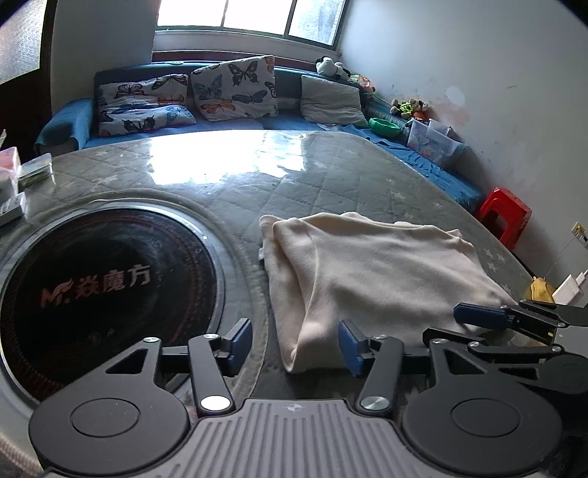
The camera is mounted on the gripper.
**How far off is point (470, 203) from point (136, 240) in inches?**
about 70.3 in

**What's the distance from my viewpoint to point (136, 240) in inches?**
about 9.5 in

**What distance separates point (333, 226) from the camera in inches?**
about 10.6 in

**How much is the distance from point (79, 333) to point (118, 179) in inches?**
about 9.5 in

**i need the depth for point (470, 203)
(in inches)**
about 57.2 in

**which of point (406, 207) and point (346, 85) does the camera see from farther away**
point (346, 85)

**14 in: is point (79, 333) farther than that from the camera? True or false?**
false

**Give me the range from the camera to point (118, 179). (in inches)**
about 12.2 in

